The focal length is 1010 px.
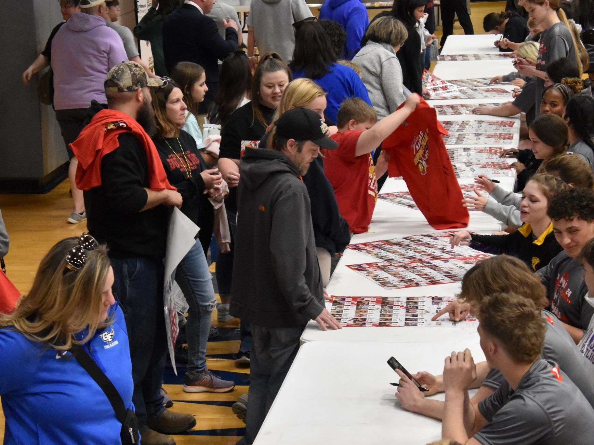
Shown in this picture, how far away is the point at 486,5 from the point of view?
2092 centimetres

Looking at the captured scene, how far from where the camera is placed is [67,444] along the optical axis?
2646 millimetres

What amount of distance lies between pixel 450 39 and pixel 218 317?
6864mm

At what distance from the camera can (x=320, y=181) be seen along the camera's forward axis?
171 inches

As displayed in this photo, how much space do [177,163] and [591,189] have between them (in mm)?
1827

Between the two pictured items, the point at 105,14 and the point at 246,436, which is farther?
the point at 105,14

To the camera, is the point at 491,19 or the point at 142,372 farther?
the point at 491,19

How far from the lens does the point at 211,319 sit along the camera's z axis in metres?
5.83

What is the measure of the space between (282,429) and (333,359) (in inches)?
22.9

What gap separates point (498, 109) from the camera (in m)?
7.73

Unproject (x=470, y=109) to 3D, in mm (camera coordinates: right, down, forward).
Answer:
(1349, -882, 8022)

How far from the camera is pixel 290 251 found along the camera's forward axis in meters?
3.84

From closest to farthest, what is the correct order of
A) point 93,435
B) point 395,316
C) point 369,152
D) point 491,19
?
point 93,435 < point 395,316 < point 369,152 < point 491,19

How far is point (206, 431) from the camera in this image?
491 cm

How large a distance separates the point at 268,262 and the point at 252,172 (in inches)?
14.1

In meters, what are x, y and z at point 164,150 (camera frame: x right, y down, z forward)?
(-0.60, -0.33, 4.59)

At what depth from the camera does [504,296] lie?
9.27ft

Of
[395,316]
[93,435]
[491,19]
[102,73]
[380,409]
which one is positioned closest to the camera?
[93,435]

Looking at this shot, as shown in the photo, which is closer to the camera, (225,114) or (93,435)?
(93,435)

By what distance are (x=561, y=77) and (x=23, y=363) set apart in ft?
16.8

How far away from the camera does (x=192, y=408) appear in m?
5.16

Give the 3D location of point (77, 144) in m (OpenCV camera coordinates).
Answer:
(-0.93, -0.33, 4.24)

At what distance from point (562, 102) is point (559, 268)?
2000 mm
